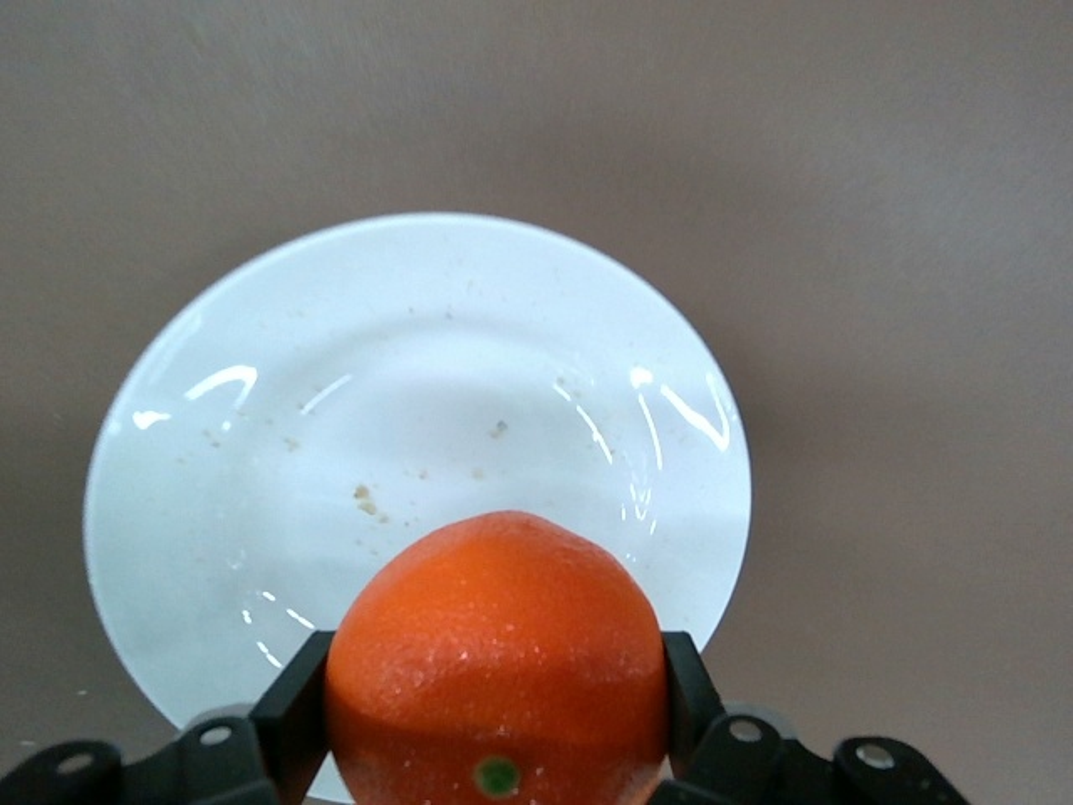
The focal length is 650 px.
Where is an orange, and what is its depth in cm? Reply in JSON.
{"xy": [498, 663], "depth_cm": 11.3}
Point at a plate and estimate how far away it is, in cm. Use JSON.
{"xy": [421, 421], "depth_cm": 24.2}
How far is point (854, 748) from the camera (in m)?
0.10
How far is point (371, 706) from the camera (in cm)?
11.7
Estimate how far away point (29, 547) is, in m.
0.23
